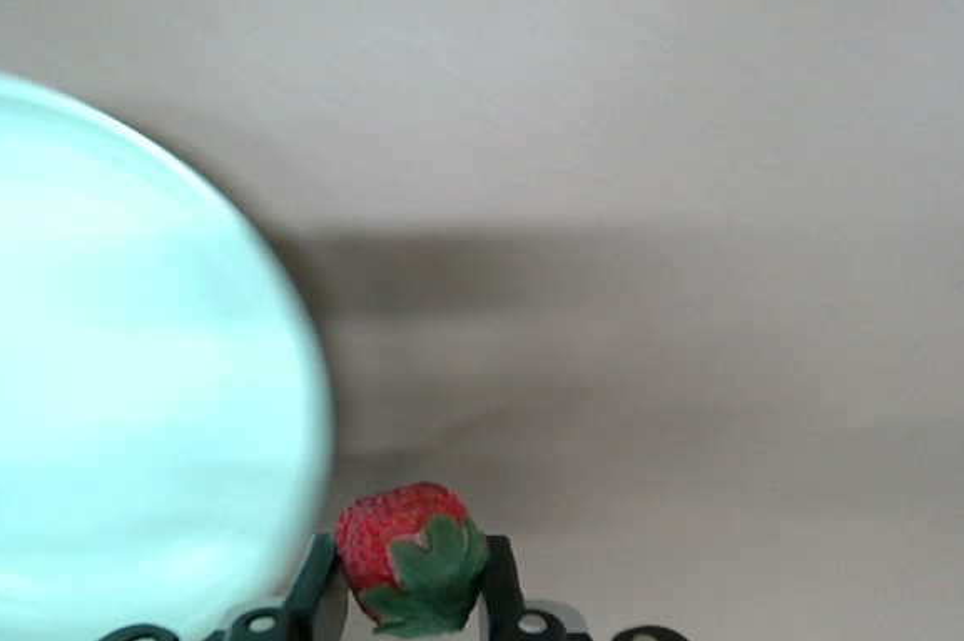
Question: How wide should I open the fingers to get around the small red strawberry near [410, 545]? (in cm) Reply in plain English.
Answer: Width-wise, the small red strawberry near [410, 545] comes in at 3.0 cm.

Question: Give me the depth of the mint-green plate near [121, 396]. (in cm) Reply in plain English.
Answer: The camera's distance to the mint-green plate near [121, 396] comes out to 21.8 cm.

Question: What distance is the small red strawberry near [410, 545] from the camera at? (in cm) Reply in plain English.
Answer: Judging by eye, the small red strawberry near [410, 545] is 13.2 cm from the camera.

